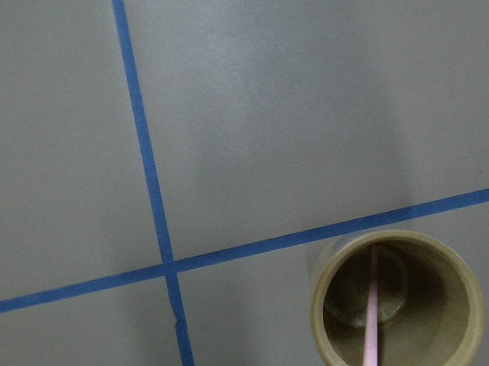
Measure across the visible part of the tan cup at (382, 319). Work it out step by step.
Physical span ≈ 8.5 cm
Endpoints: (316, 344), (478, 285)
Span in the image = √((478 - 316)² + (344 - 285)²) = 172 px
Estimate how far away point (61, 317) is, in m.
0.341
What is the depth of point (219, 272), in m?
0.333
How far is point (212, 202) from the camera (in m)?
0.338
